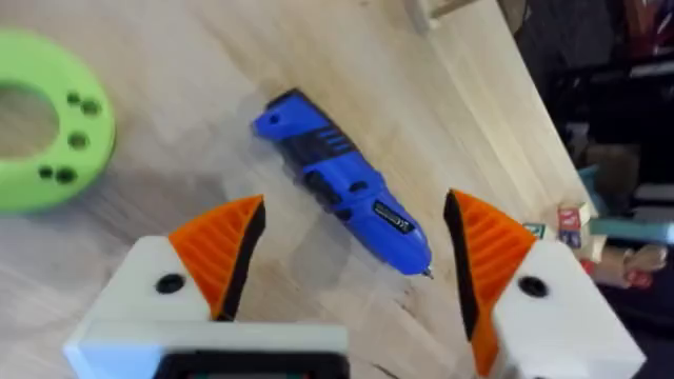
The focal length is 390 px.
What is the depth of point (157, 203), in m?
0.250
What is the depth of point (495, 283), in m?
0.154
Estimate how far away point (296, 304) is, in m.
0.312
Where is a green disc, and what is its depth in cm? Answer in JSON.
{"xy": [53, 133], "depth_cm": 21.0}
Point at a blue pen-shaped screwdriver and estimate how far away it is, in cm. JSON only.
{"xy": [342, 184], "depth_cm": 29.0}
